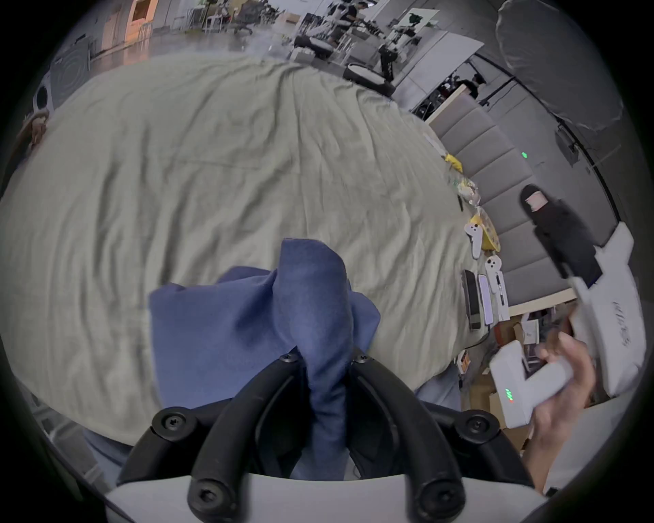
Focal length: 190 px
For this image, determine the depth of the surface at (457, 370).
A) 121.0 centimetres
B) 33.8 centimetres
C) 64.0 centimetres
B
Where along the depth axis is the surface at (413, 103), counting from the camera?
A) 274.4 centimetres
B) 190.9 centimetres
B
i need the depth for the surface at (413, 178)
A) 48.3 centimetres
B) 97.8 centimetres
A
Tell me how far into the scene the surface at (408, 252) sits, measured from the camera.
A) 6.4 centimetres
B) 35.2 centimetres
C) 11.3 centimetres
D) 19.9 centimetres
B
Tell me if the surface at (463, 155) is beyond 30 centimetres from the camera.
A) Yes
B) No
A
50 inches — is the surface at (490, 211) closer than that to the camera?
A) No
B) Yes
B
